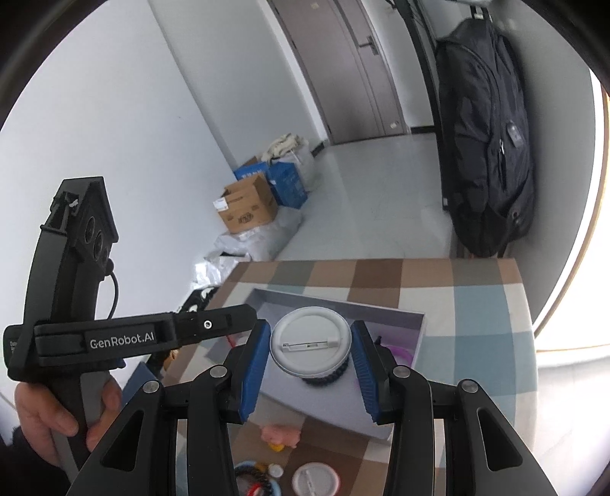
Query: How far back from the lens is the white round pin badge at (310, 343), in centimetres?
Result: about 11.3 centimetres
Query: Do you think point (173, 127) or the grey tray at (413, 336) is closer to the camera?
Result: the grey tray at (413, 336)
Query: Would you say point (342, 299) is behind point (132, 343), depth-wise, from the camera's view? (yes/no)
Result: yes
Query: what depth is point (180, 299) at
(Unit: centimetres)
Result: about 102.5 centimetres
